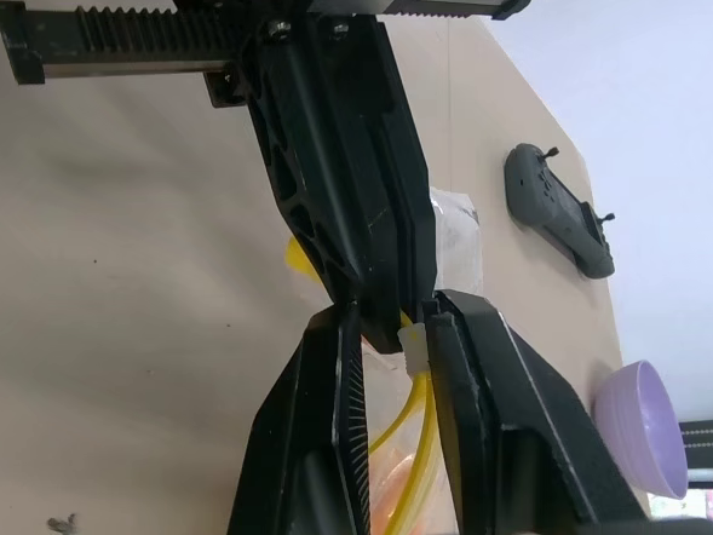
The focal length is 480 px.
**how far is it the point at column 144, row 469 to the point at column 338, row 287
Answer in millimeters. Answer in JSON.**
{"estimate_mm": 107}

**how far is it the point at column 383, row 154 to the point at column 0, row 420
Answer in millimeters. Answer in JSON.**
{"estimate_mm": 131}

**how far is it the point at column 502, row 322 to the point at column 274, row 18
Answer in millimeters. Answer in JSON.**
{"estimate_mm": 79}

**Work out how far the point at column 0, row 420 is from the camera's viewpoint. Answer in millimeters. Answer in JSON.**
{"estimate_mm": 133}

**Depth to the point at column 502, row 322, please. Answer in millimeters. Answer in JSON.**
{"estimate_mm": 77}

